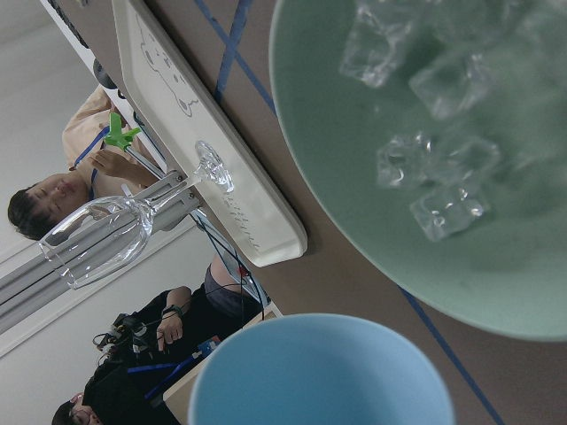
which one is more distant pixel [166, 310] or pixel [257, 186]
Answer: pixel [166, 310]
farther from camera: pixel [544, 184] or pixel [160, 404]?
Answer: pixel [160, 404]
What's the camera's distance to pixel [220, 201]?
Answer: around 557 mm
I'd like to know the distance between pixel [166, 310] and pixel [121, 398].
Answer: around 397 mm
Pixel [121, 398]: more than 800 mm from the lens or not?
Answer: yes
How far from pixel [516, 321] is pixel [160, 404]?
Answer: around 1202 mm
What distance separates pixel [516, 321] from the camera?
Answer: around 141 mm
